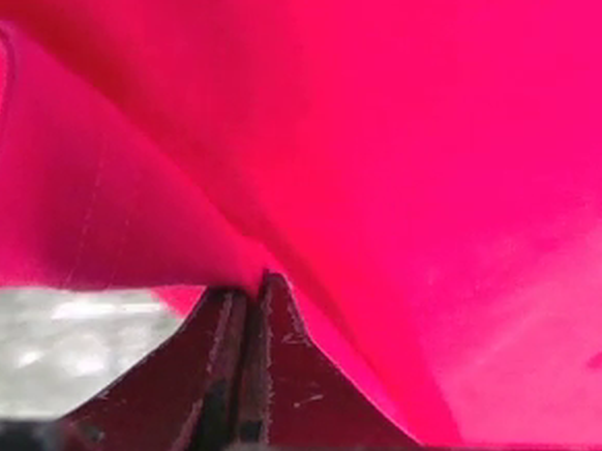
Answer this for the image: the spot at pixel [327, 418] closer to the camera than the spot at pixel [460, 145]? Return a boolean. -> true
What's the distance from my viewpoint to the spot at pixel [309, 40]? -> 6.7 in
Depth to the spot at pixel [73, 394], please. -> 10.0 in
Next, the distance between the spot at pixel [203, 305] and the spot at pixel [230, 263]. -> 1.0 in
